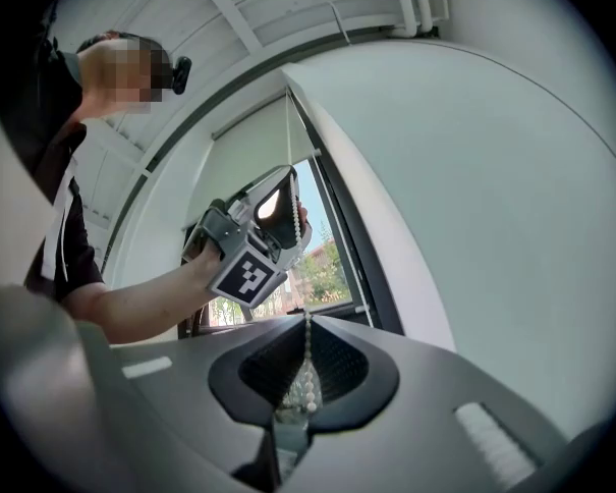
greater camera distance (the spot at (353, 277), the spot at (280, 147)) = the spot at (280, 147)
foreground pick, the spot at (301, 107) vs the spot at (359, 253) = the spot at (359, 253)
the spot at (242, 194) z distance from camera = 19 centimeters
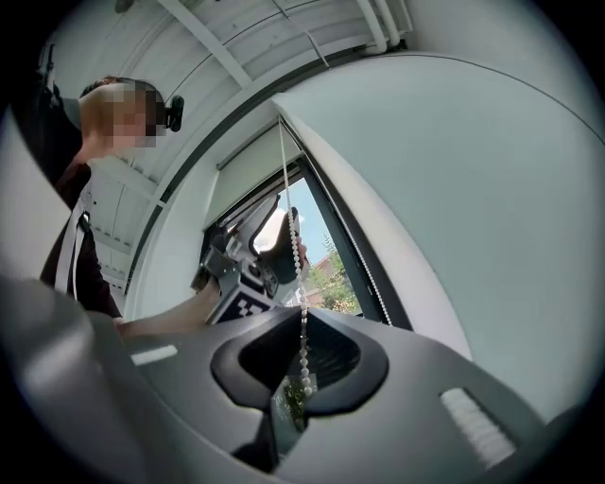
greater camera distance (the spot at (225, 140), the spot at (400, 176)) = the spot at (225, 140)
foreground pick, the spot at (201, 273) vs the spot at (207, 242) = the spot at (201, 273)
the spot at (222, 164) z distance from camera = 109 centimeters
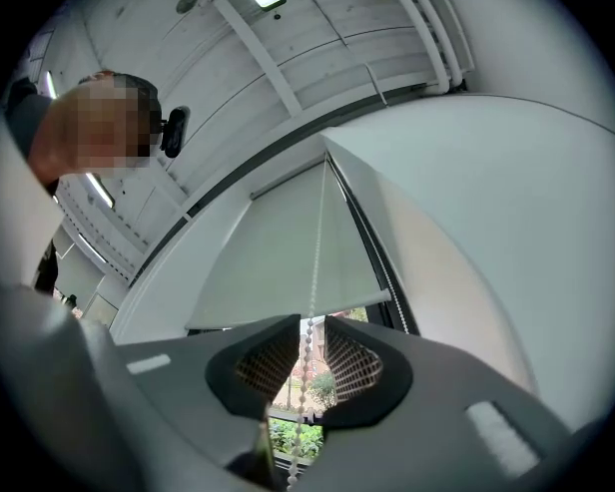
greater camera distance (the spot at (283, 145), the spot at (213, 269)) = the spot at (283, 145)
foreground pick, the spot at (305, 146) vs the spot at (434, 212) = the spot at (434, 212)
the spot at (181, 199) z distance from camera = 145 centimeters
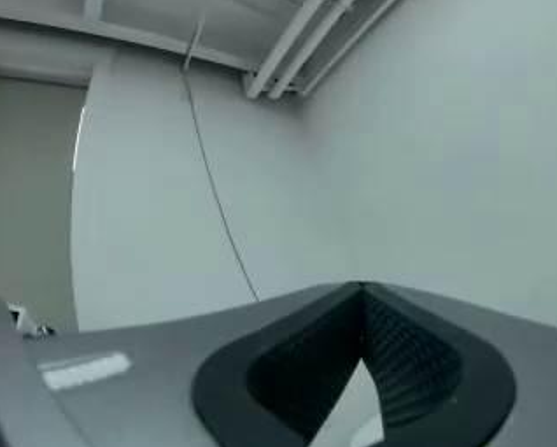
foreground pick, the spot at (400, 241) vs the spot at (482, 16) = the spot at (482, 16)
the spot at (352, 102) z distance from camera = 158 centimeters
